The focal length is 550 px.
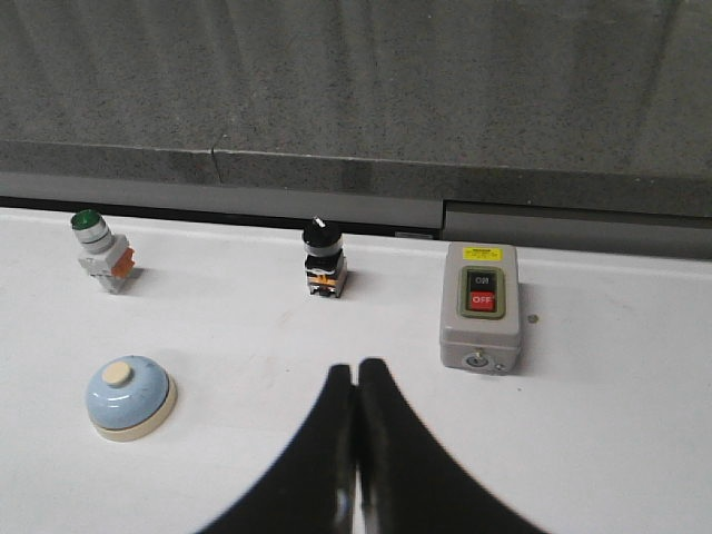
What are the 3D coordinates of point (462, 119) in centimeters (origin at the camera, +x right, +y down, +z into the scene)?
(10.8, -13.2, 53.9)

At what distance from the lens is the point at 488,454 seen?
385 mm

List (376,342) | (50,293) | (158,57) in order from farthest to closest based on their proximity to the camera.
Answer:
(158,57) → (50,293) → (376,342)

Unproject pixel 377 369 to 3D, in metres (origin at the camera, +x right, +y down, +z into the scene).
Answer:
(0.005, 0.023, 0.107)

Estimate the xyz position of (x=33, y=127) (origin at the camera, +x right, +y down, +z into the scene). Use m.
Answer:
(-0.333, -0.132, 0.578)

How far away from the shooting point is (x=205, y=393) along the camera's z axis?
43.7cm

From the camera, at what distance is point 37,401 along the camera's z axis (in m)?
0.442

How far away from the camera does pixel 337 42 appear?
2.313 ft

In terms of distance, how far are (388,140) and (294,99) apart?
13.7 cm

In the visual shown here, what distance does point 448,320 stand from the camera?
412 mm

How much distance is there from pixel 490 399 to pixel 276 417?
162 mm

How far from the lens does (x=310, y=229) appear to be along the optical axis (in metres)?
0.475

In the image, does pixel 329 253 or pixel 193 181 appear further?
pixel 193 181

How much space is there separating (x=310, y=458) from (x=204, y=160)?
0.488 metres

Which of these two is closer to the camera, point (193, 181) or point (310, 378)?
point (310, 378)

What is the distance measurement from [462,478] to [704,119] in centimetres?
55.8

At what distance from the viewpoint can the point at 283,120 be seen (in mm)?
558

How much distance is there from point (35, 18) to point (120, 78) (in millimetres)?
312

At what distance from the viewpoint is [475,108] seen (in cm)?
55.6

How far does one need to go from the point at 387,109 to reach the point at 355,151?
0.283ft

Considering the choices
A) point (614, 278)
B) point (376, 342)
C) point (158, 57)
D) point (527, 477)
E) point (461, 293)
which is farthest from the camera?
point (158, 57)

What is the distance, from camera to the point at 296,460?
0.076 meters

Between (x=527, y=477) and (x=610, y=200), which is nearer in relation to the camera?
(x=527, y=477)
